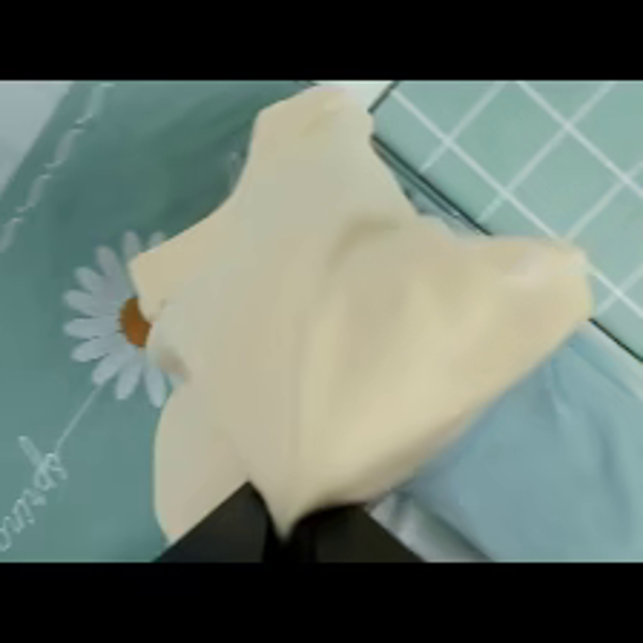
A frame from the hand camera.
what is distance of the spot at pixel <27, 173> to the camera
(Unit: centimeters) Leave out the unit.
46.5
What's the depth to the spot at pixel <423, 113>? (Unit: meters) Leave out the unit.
0.410
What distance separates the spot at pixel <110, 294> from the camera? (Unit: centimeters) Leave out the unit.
47.3
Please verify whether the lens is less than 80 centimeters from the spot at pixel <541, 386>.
Yes.
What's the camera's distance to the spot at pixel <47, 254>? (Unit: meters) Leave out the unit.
0.474
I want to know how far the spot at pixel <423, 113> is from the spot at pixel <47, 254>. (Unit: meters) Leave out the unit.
0.275
